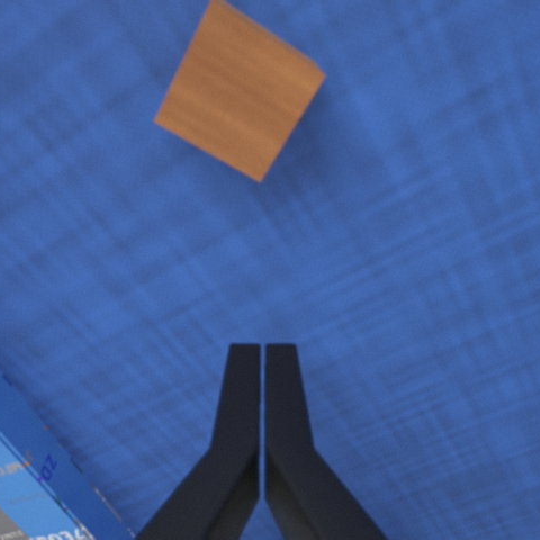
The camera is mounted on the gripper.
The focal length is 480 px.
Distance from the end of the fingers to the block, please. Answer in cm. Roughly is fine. roughly 7 cm
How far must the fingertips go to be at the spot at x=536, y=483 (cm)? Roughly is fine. roughly 13 cm
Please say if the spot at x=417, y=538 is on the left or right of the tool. right
